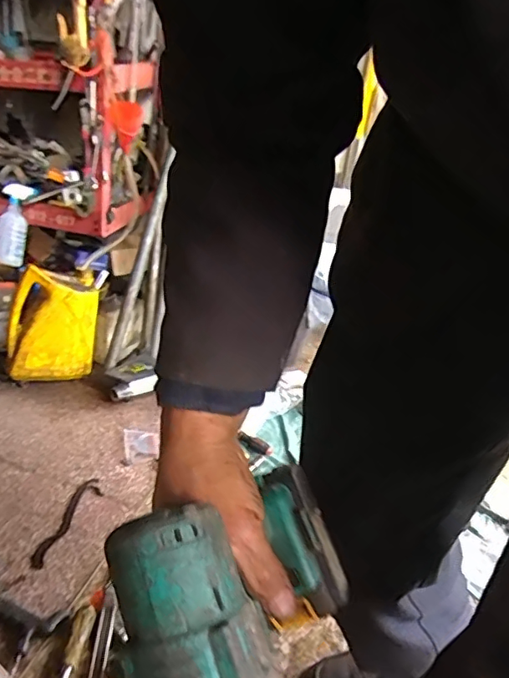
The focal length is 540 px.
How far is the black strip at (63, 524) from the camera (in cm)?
102.0
